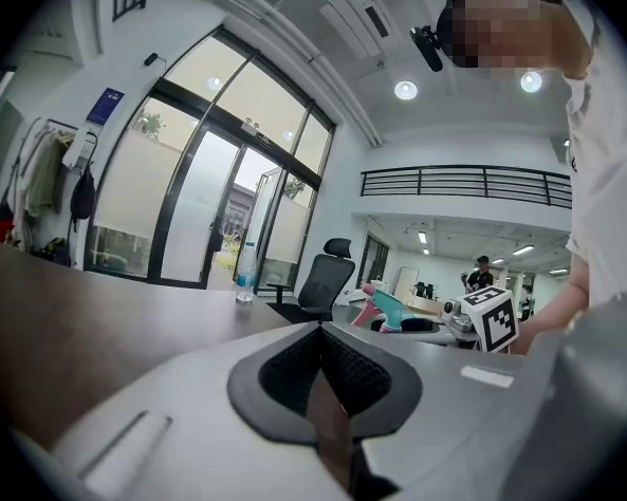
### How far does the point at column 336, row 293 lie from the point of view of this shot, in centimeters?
Estimated at 128.4 cm.

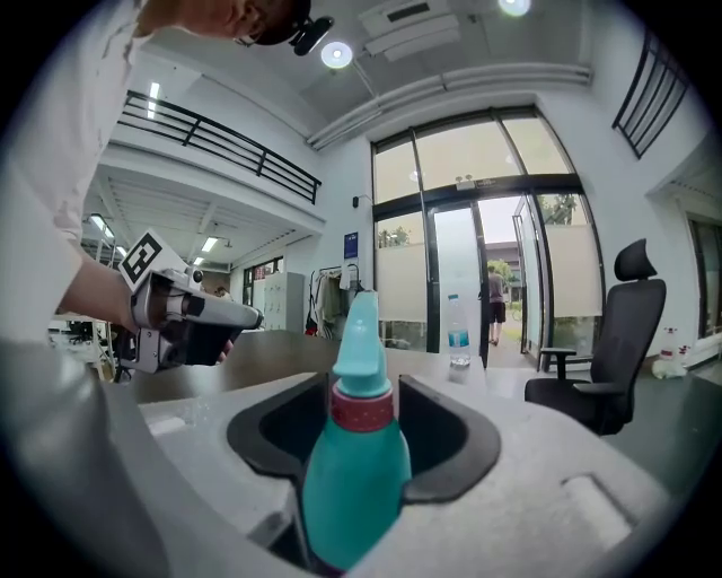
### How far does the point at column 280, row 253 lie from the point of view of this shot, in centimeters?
Estimated at 416.9 cm.

